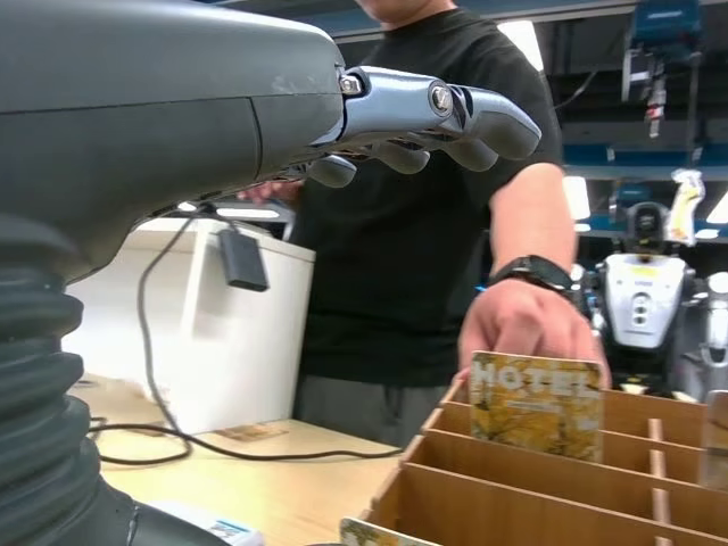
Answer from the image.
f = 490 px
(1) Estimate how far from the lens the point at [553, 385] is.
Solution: 7.1 inches.
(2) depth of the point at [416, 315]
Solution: 25.7 inches.
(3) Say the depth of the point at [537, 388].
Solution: 7.3 inches.
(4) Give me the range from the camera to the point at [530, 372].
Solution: 7.3 inches.
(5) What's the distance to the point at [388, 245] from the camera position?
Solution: 26.0 inches.
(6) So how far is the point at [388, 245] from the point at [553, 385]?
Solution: 19.2 inches.
